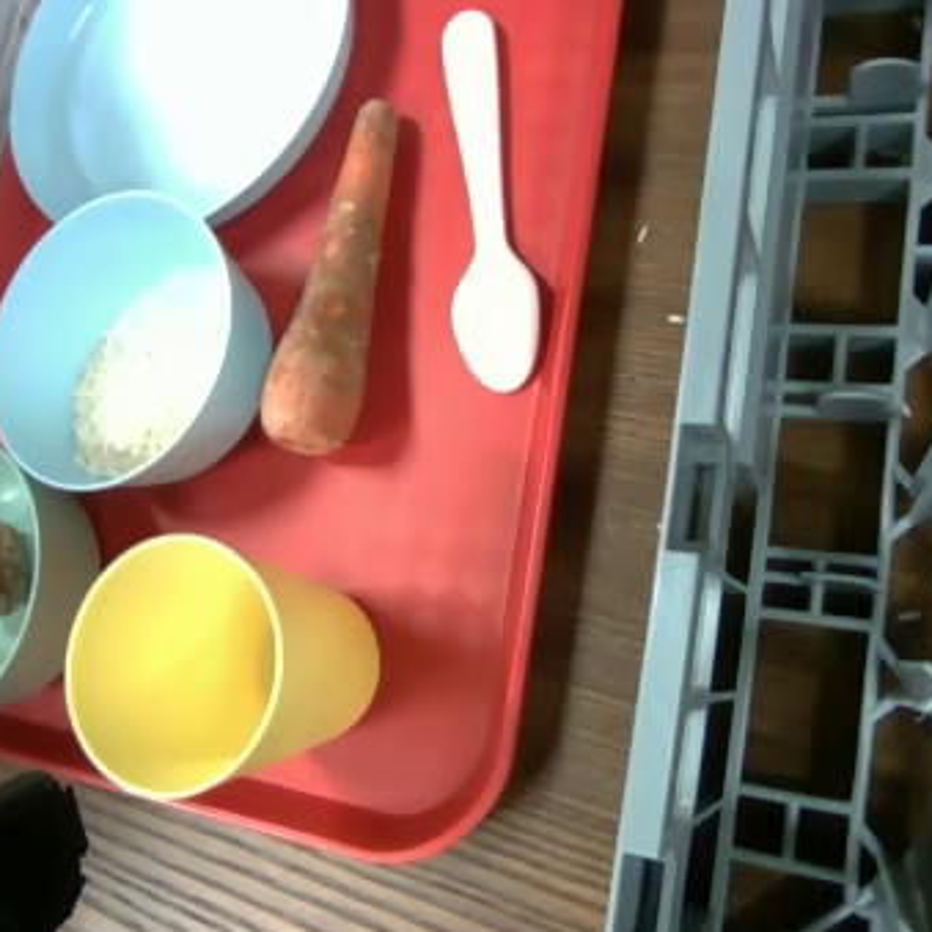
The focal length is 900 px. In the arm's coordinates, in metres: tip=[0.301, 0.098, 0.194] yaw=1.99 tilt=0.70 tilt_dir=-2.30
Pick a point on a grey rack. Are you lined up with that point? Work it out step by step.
Grey rack: pixel (782, 160)
Going straight down, the gripper lands at: (652, 747)
Error right in the picture ≈ 0.034 m
Error up in the picture ≈ 0.159 m
Picture right, in the arm's axes = (cos(yaw), sin(yaw)) = (cos(1.99), sin(1.99)) = (-0.407, 0.913)
Picture up, in the arm's axes = (-sin(yaw), cos(yaw)) = (-0.913, -0.407)
Move = error right × picture right + error up × picture up = 0.034 × (-0.407, 0.913) + 0.159 × (-0.913, -0.407) = (-0.159, -0.034) m
Target = tip + move = (0.301, 0.098) + (-0.159, -0.034) = (0.142, 0.064) m
Distance to move = √((-0.159)² + (-0.034)²) = 0.163 m
Lined up (within 0.02 m)? 0.163 ≥ 0.02, so no
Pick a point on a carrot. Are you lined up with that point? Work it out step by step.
Carrot: pixel (317, 380)
Going straight down, the gripper lands at: (652, 747)
Error right in the picture ≈ -0.126 m
Error up in the picture ≈ 0.116 m
Picture right, in the arm's axes = (cos(yaw), sin(yaw)) = (cos(1.99), sin(1.99)) = (-0.407, 0.913)
Picture up, in the arm's axes = (-sin(yaw), cos(yaw)) = (-0.913, -0.407)
Move = error right × picture right + error up × picture up = -0.126 × (-0.407, 0.913) + 0.116 × (-0.913, -0.407) = (-0.055, -0.162) m
Target = tip + move = (0.301, 0.098) + (-0.055, -0.162) = (0.246, -0.064) m
Distance to move = √((-0.055)² + (-0.162)²) = 0.171 m
Lined up (within 0.02 m)? 0.171 ≥ 0.02, so no
